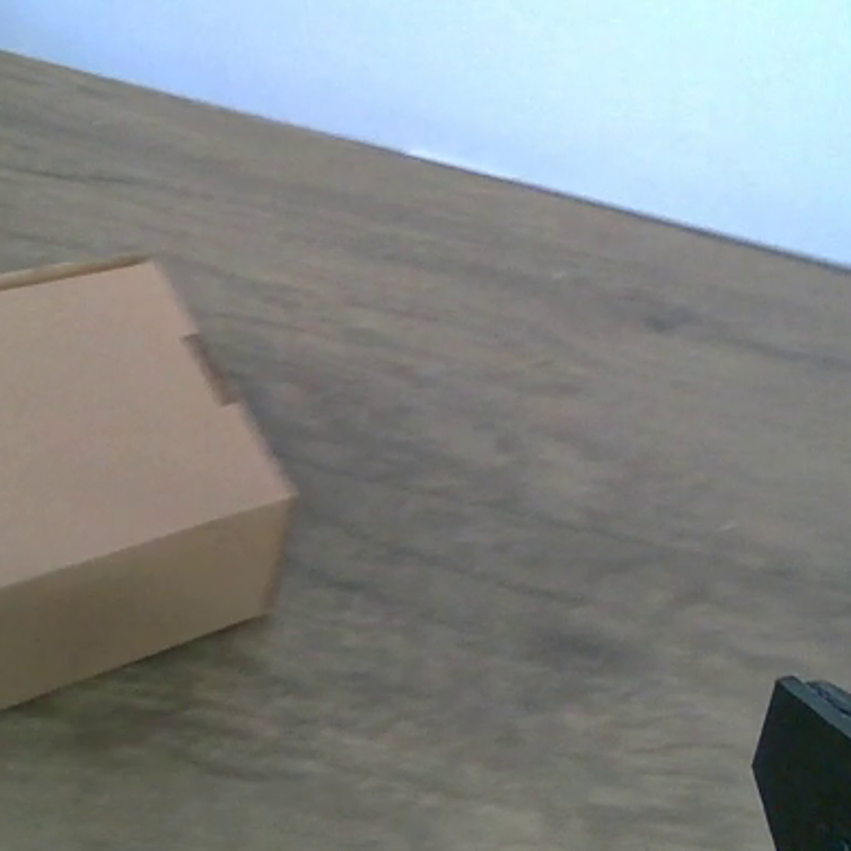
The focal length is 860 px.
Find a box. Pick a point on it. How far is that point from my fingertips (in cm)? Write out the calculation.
Where the fingertips would meet: pixel (368, 739), depth: about 9.5 cm
Box: pixel (40, 497), depth: about 21.2 cm
Ahead = object depth - fingertip depth = 21.2 - 9.5 = 11.7 cm
Right of the fingertips: about -8.1 cm
Down from the fingertips: about -1.7 cm
Straight-line distance = sqrt(ahead^2 + right^2 + down^2) = sqrt(11.7^2 + (-8.1)^2 + (-1.7)^2) = 14.3 cm
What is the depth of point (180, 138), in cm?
44.7
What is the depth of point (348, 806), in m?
0.237
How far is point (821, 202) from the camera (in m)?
0.490
